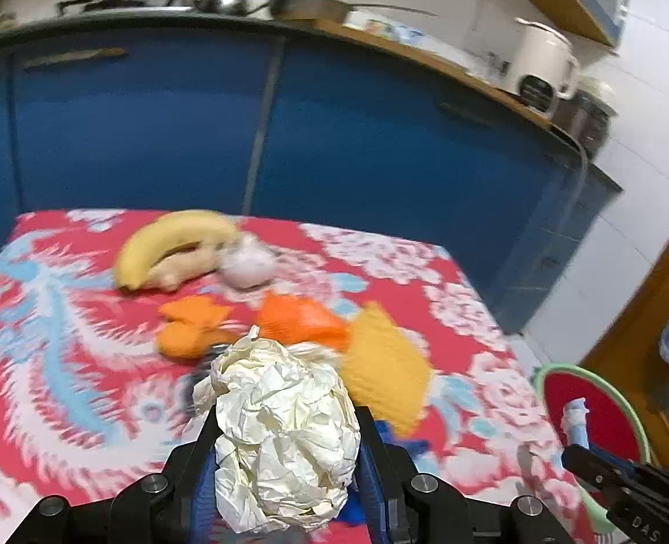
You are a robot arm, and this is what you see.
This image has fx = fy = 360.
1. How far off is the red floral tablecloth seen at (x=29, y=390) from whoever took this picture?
16.8 centimetres
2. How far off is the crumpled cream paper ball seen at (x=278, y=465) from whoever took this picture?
8.6 centimetres
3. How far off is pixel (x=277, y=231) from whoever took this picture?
41.7 centimetres
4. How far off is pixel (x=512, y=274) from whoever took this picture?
105.2 centimetres
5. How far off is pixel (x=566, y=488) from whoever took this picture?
23.1 centimetres
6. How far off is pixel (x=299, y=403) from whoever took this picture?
9.7 centimetres
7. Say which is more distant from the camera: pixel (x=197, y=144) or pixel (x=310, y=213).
Pixel (x=310, y=213)
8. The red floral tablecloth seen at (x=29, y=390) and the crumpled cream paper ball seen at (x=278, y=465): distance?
21.1 centimetres
